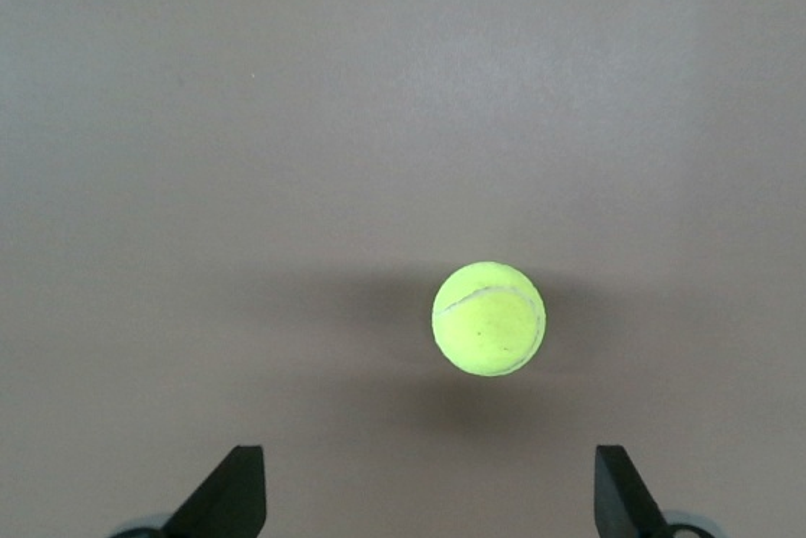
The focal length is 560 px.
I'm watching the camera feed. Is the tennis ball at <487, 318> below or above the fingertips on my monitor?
above
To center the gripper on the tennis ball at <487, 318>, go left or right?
right
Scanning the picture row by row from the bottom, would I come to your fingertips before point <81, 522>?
no
